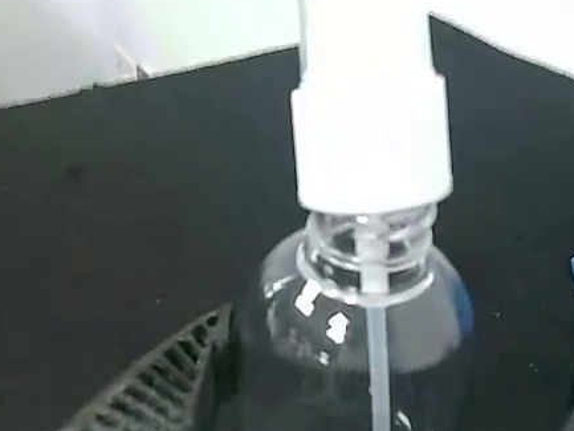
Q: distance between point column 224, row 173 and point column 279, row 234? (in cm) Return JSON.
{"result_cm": 5.4}
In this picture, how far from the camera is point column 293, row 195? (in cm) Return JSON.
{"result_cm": 27.8}
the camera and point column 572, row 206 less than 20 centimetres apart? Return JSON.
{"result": false}
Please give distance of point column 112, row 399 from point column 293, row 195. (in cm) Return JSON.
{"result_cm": 18.5}
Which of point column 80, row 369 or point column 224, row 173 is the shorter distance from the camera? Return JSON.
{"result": "point column 80, row 369"}
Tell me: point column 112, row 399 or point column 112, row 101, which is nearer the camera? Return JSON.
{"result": "point column 112, row 399"}
